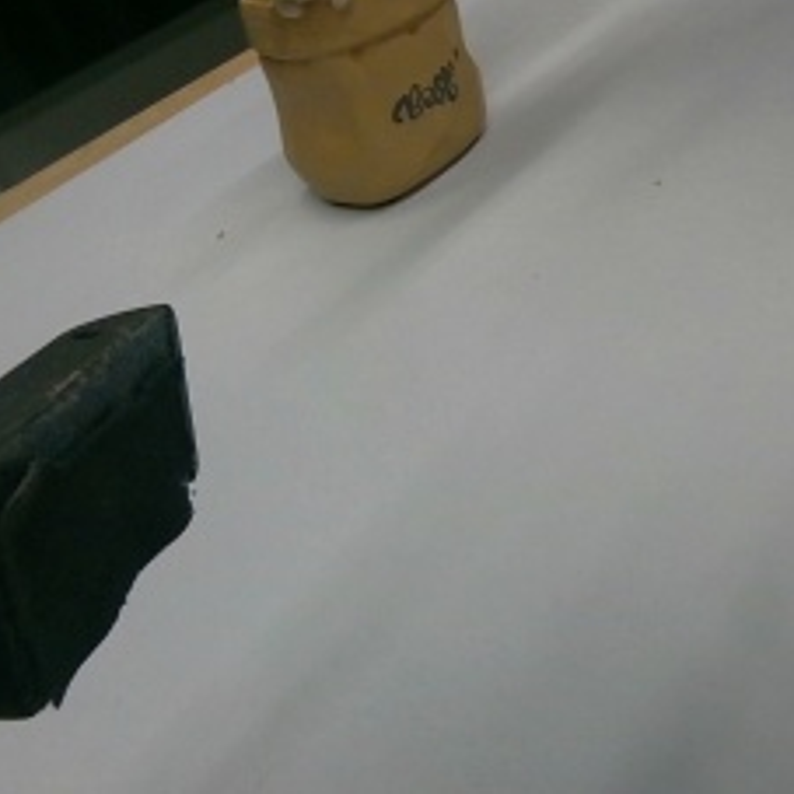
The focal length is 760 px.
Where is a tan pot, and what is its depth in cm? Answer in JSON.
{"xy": [369, 64], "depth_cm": 26.1}
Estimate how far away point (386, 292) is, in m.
0.26
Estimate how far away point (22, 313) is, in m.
0.31
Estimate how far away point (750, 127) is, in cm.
27.2
